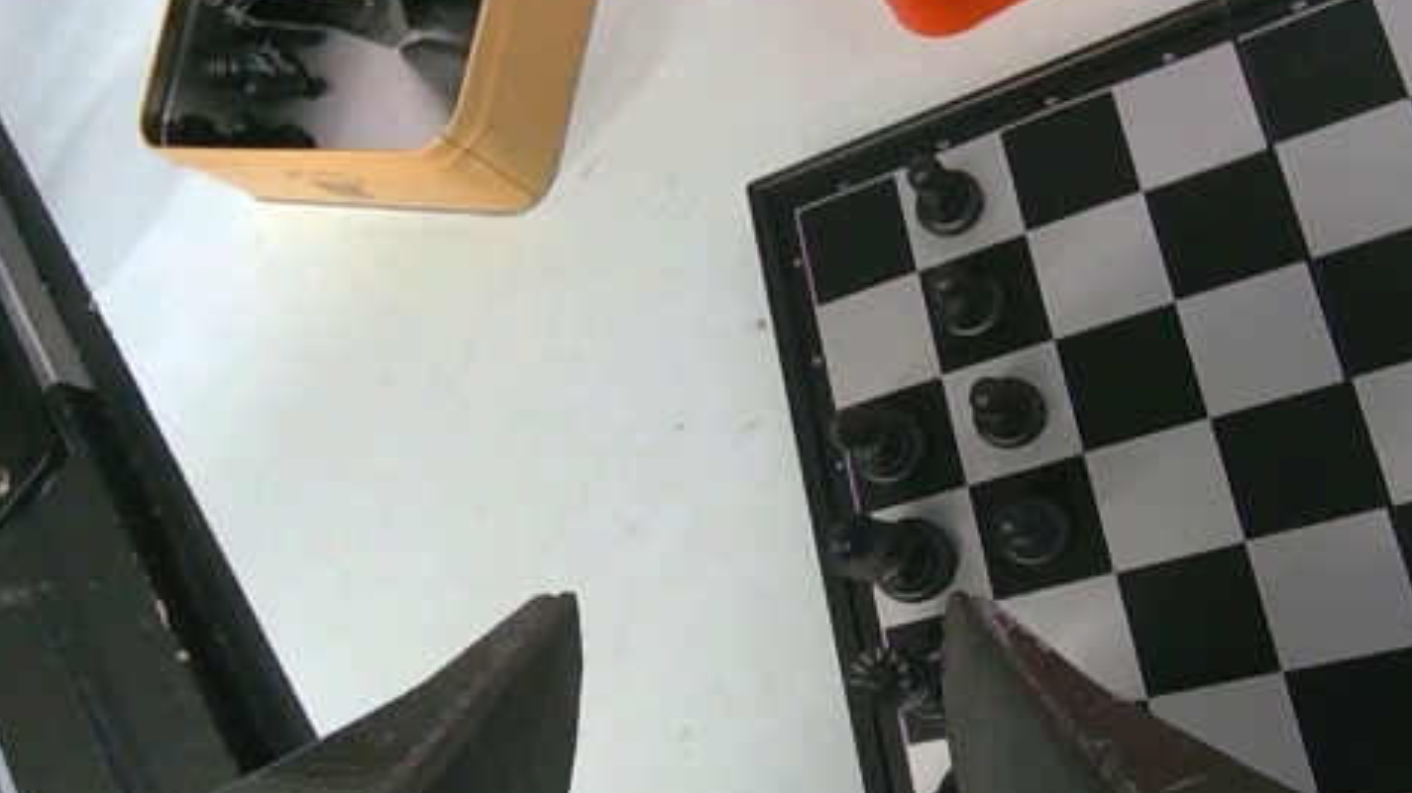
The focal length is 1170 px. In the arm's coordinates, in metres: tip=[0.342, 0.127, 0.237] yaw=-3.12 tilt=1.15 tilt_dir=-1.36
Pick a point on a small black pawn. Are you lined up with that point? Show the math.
Small black pawn: at (1030, 527)
Going straight down, the gripper lands at: (1060, 692)
Offset right in the image ~ 0.001 m
Offset up in the image ~ 0.043 m
Image right, in the arm's axes = (cos(yaw), sin(yaw)) = (cos(-3.12), sin(-3.12)) = (-1.000, -0.022)
Image up, in the arm's axes = (-sin(yaw), cos(yaw)) = (0.022, -1.000)
Move = offset right * image right + offset up * image up = 0.001 * (-1.000, -0.022) + 0.043 * (0.022, -1.000) = (0.000, -0.043) m
New position = tip + move = (0.342, 0.127) + (0.000, -0.043) = (0.342, 0.084) m
Distance to move = sqrt(0.000**2 + (-0.043)**2) = 0.043 m
Lined up (within 0.02 m)? 0.043 >= 0.02, so no
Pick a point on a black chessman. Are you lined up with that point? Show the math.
Black chessman: at (884, 444)
Going straight down, the gripper lands at: (1060, 692)
Offset right in the image ~ -0.040 m
Offset up in the image ~ 0.070 m
Image right, in the arm's axes = (cos(yaw), sin(yaw)) = (cos(-3.12), sin(-3.12)) = (-1.000, -0.022)
Image up, in the arm's axes = (-sin(yaw), cos(yaw)) = (0.022, -1.000)
Move = offset right * image right + offset up * image up = -0.040 * (-1.000, -0.022) + 0.070 * (0.022, -1.000) = (0.042, -0.069) m
New position = tip + move = (0.342, 0.127) + (0.042, -0.069) = (0.384, 0.058) m
Distance to move = sqrt(0.042**2 + (-0.069)**2) = 0.081 m
Lined up (within 0.02 m)? 0.081 >= 0.02, so no
